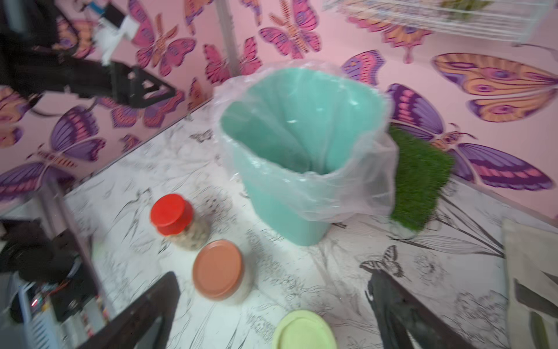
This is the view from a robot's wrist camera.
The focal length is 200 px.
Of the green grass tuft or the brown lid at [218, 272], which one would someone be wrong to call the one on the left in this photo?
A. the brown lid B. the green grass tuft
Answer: B
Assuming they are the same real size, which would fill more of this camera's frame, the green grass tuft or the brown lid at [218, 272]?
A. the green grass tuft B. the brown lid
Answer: B
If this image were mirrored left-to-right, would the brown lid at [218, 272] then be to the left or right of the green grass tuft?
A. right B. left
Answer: A
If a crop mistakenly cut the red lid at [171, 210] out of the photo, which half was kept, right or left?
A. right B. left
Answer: A
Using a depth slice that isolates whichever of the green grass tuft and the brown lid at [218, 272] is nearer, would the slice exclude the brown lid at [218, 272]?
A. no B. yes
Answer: A
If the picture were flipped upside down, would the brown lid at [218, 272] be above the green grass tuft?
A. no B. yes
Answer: B
